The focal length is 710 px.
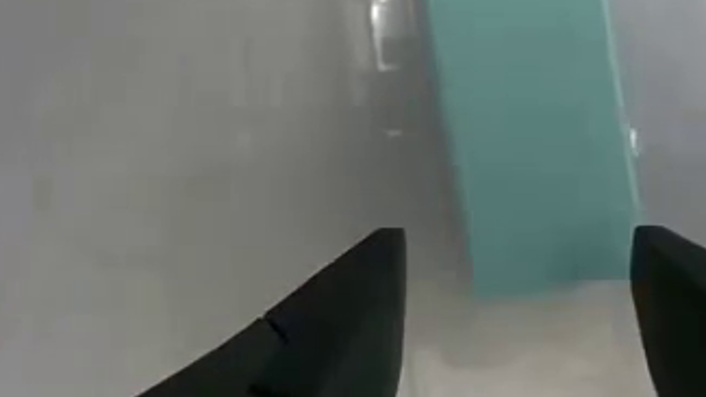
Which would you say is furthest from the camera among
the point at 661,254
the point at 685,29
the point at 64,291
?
the point at 64,291

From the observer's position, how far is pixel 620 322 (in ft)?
0.415

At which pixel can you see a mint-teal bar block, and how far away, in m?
[518,96], 0.110 m

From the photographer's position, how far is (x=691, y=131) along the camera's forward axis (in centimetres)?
12.1

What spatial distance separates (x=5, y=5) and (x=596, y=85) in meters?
0.104

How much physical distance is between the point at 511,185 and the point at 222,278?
0.056 metres

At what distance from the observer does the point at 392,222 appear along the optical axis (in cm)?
13.0

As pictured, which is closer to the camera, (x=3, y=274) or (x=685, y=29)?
(x=685, y=29)

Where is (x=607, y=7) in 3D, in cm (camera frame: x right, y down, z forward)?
(4.1, -3.1, 10.8)

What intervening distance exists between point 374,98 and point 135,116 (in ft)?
0.141

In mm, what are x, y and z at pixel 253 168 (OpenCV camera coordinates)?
(-17, -6, 132)

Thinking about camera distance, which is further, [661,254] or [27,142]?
[27,142]

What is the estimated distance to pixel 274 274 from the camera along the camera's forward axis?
0.441 ft

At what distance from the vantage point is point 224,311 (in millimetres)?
136

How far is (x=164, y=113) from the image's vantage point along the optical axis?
0.133 m

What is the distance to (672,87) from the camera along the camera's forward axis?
0.120 meters

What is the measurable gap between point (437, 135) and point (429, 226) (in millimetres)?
17

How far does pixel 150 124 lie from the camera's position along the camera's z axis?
0.439 feet
